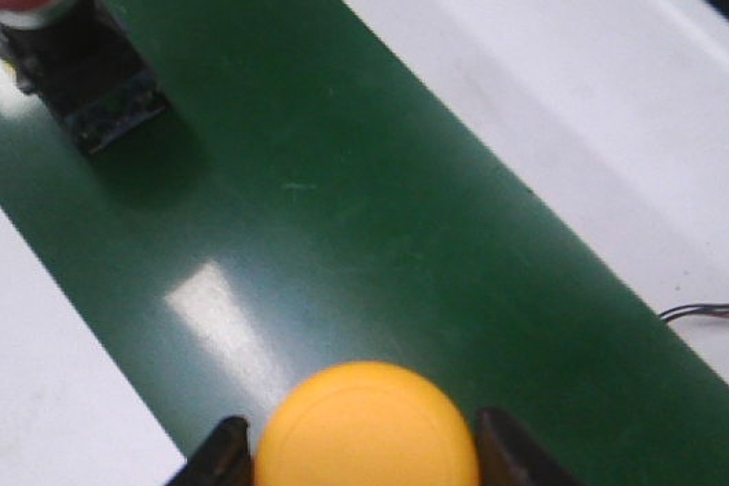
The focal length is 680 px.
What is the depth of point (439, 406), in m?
0.113
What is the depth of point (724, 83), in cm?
33.5
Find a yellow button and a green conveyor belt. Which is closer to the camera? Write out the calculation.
Yellow button: at (367, 475), depth ≈ 10.5 cm
Green conveyor belt: at (310, 218), depth ≈ 23.9 cm
Comparison: 10.5 < 23.9
Answer: yellow button
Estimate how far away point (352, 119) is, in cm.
25.2
